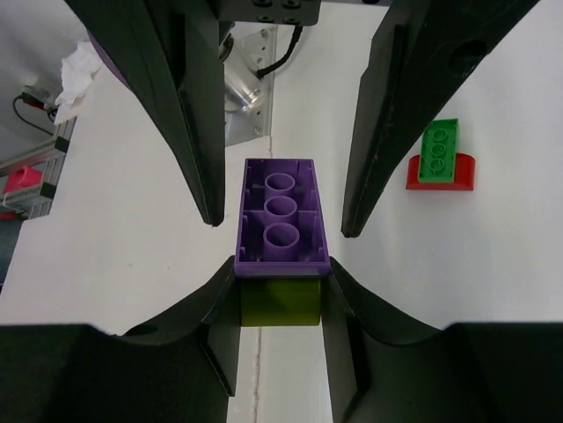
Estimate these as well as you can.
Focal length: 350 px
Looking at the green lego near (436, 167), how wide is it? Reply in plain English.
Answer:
About 1.2 in.
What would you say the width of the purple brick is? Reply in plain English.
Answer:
Around 1.2 in, I'd say.
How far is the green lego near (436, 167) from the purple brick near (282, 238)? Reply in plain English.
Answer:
Just about 9.9 in.
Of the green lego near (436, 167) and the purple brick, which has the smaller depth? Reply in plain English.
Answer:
The purple brick is the nearer one.
